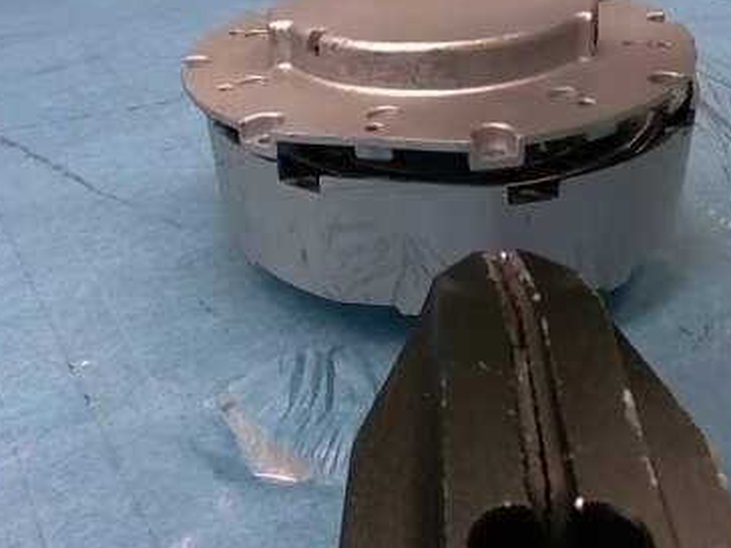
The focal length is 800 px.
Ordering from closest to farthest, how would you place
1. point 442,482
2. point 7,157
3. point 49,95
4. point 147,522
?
1. point 442,482
2. point 147,522
3. point 7,157
4. point 49,95

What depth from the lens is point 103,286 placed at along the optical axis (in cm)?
16.8

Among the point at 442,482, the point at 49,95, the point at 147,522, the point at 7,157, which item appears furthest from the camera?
the point at 49,95

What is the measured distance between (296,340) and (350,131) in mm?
46

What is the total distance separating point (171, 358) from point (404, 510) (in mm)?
95

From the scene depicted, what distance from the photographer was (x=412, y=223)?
0.428 ft

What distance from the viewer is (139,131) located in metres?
0.22

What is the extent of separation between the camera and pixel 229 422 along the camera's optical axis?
5.40 inches

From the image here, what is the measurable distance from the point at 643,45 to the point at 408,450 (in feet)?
0.35

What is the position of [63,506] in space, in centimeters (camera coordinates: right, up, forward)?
(-4.5, -3.5, 12.7)

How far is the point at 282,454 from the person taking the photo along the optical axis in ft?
0.43

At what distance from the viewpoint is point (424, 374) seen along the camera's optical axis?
7.6 centimetres

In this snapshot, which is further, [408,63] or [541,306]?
[408,63]

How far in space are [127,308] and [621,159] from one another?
0.10 meters

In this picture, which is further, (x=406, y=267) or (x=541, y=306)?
(x=406, y=267)

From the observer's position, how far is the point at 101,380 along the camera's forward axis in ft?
0.48

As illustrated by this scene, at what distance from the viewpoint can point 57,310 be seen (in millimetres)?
163

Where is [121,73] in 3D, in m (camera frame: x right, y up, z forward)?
(-0.077, 0.064, 0.256)

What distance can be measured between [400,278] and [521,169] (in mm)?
27

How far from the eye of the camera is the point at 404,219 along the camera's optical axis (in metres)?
0.13

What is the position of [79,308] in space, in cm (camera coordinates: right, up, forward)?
(-5.6, -0.7, 16.4)

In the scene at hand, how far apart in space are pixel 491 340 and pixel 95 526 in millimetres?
76

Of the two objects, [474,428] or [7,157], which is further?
[7,157]
